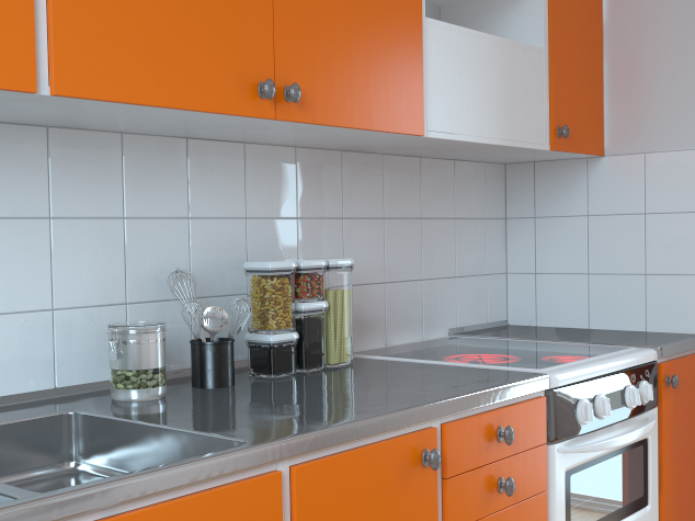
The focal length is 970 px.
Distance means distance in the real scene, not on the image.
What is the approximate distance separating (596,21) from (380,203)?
0.93 meters

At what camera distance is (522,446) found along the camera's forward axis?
2.08 meters

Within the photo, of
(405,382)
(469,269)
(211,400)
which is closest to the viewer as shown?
(211,400)

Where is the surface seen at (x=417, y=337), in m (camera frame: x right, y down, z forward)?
(0.21, 0.23, 2.94)

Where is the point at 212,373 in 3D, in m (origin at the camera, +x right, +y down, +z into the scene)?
(-0.28, 0.24, 2.02)

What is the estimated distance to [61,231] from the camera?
6.45ft

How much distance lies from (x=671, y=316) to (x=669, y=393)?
1.20 ft

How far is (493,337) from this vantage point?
2.97m

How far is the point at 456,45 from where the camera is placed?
8.11ft

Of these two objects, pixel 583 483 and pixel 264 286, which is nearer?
pixel 264 286

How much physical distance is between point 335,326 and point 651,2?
59.2 inches

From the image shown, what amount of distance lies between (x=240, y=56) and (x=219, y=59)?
57 mm

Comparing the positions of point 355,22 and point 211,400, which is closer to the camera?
point 211,400

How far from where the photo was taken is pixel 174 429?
1.60 metres

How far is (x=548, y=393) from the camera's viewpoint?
7.15 ft

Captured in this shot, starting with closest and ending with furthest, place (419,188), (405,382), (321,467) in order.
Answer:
(321,467)
(405,382)
(419,188)

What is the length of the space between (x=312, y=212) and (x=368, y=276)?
298 mm

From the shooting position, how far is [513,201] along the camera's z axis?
3.32 metres

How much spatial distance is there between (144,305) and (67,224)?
27 centimetres

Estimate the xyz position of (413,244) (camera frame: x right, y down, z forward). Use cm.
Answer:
(20, -5, 293)

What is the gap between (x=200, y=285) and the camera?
2.26 meters

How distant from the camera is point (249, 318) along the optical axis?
219 cm

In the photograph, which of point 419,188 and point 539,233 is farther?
point 539,233
